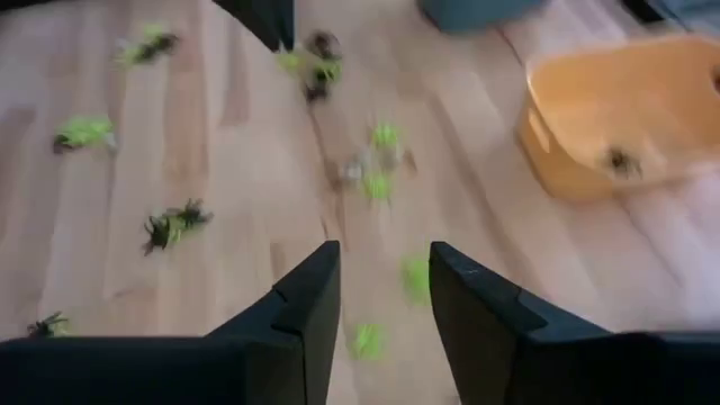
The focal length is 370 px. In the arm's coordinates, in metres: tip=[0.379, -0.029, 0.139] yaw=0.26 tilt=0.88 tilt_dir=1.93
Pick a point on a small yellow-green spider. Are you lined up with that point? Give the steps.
Small yellow-green spider: pixel (368, 333)
Spot straight below the gripper: (401, 337)
Error right in the image ≈ -0.021 m
Error up in the image ≈ 0.002 m
Image right, in the arm's axes = (cos(yaw), sin(yaw)) = (cos(0.26), sin(0.26)) = (0.966, 0.257)
Image up, in the arm's axes = (-sin(yaw), cos(yaw)) = (-0.257, 0.966)
Move = error right × image right + error up × image up = -0.021 × (0.966, 0.257) + 0.002 × (-0.257, 0.966) = (-0.021, -0.003) m
New position = tip + move = (0.379, -0.029) + (-0.021, -0.003) = (0.358, -0.032) m
Length of the move = √((-0.021)² + (-0.003)²) = 0.021 m
Lined up (within 0.02 m)? 0.021 ≥ 0.02, so no
